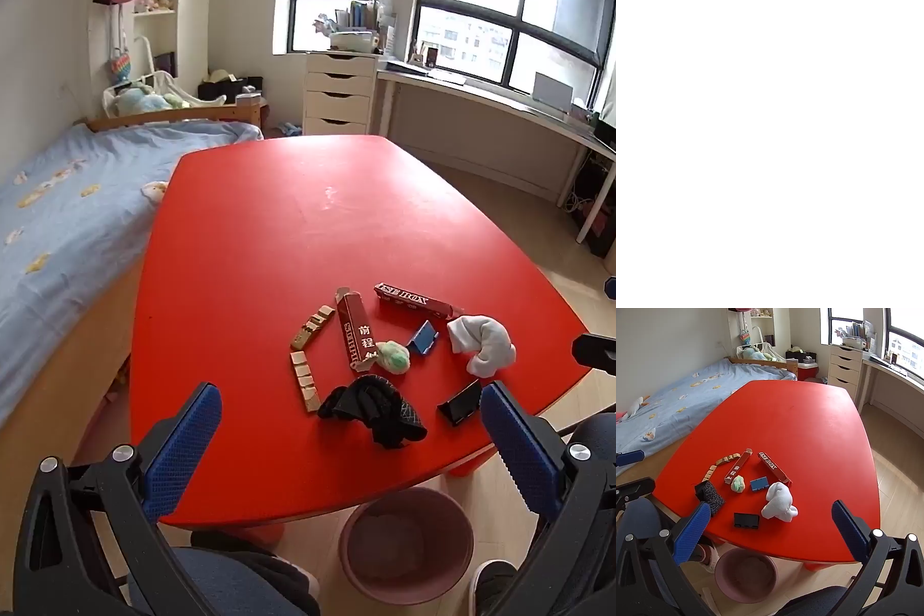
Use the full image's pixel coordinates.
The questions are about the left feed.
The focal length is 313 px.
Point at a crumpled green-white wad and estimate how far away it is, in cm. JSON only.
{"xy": [393, 356], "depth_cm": 25.8}
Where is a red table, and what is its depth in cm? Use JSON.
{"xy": [297, 241], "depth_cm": 38.7}
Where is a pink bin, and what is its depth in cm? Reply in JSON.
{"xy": [406, 545], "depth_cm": 48.0}
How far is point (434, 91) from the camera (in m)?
1.58
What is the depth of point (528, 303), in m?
0.35
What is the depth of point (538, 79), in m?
1.32
